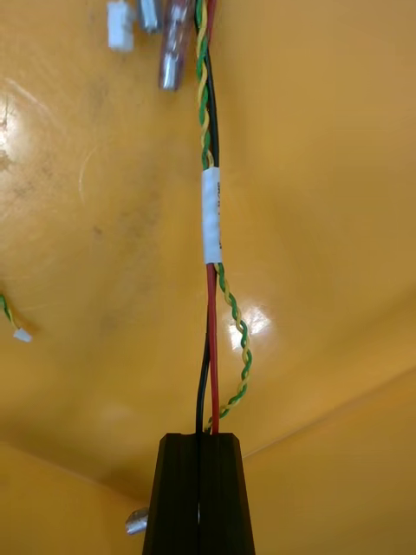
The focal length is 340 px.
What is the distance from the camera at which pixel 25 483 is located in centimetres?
17.2

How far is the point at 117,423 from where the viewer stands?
0.536 ft

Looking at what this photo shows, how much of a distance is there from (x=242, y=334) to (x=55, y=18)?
0.360 feet

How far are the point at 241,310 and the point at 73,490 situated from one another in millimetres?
147

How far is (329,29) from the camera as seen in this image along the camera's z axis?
0.262 ft

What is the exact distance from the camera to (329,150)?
95 millimetres

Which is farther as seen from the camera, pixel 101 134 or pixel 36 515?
pixel 36 515

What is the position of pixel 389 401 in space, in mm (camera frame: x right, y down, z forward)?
(82, 54, 147)

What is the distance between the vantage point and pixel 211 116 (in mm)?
85

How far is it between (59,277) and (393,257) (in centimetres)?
11.4

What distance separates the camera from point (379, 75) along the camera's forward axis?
0.279ft

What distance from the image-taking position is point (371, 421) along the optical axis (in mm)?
149

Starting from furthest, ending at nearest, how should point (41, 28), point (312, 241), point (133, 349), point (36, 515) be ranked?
point (36, 515) > point (133, 349) > point (312, 241) > point (41, 28)

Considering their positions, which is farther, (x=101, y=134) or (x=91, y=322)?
(x=91, y=322)

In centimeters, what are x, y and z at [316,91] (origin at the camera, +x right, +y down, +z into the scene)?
(3.0, -4.8, 8.7)

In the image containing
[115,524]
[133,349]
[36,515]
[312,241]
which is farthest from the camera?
[115,524]

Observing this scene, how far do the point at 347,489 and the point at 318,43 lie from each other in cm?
15.9

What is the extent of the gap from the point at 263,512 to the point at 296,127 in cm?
16.7

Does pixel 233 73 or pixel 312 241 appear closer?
pixel 233 73

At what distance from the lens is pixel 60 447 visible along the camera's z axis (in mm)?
175

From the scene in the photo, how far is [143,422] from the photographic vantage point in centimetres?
16.3

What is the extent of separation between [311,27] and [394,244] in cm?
6.9

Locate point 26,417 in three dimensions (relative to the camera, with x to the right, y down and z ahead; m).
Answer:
(-0.082, 0.066, 0.160)
